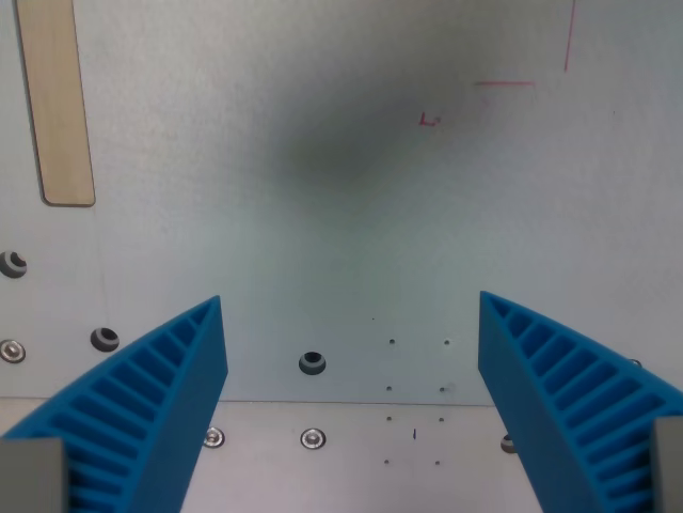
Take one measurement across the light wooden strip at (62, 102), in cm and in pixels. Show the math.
Actual size ~ 3.0 cm
Edges: (29, 106), (82, 100)
Size in pixels = sqrt((82 - 29)**2 + (106 - 100)**2) = 53 px
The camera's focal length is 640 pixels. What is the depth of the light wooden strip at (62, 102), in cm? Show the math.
Distance from the camera = focal length * actual size / size in pixels = 640 * 3.0 / 53 = 36.2 cm
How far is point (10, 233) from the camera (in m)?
0.39
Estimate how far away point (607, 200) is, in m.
0.39
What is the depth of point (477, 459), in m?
0.44
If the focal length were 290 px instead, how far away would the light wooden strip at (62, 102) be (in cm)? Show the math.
Distance from the camera = focal length * actual size / size in pixels = 290 * 3.0 / 53 = 16.4 cm
